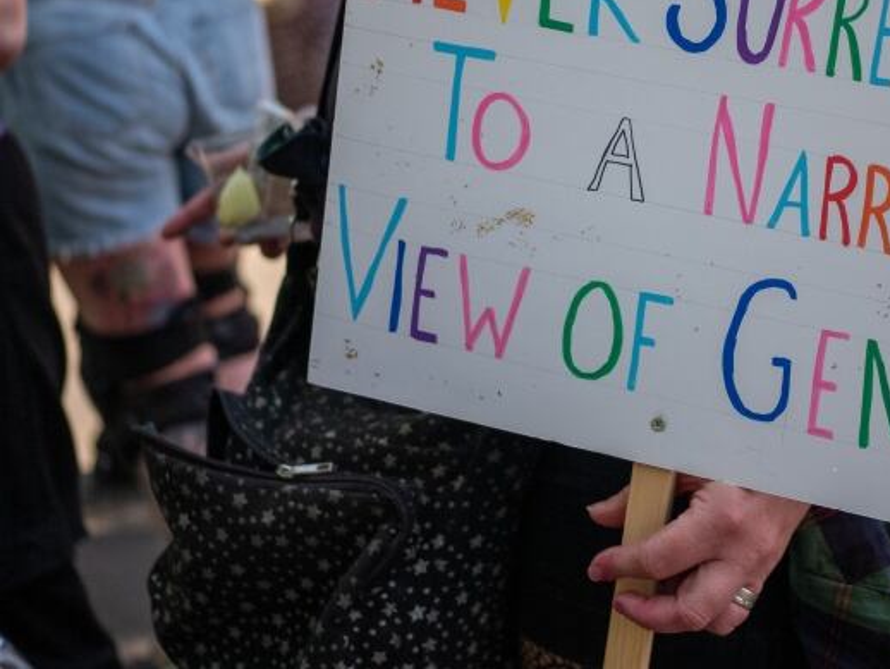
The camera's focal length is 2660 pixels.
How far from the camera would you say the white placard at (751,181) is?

Approximately 1.35 meters.

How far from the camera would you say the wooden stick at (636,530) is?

Approximately 1.37 meters.

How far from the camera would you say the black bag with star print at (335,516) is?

Approximately 1.42 meters.

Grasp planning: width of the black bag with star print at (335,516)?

Maybe 0.28 meters.

